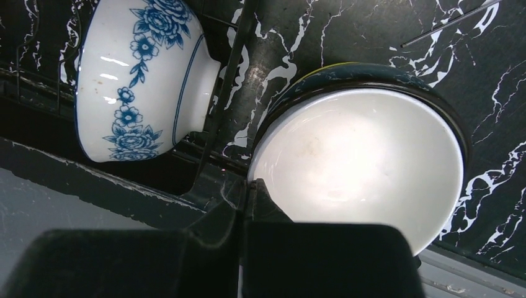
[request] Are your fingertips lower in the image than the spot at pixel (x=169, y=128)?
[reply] yes
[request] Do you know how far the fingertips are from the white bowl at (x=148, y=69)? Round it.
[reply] 0.08 m
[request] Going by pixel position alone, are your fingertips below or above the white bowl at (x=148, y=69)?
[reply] below
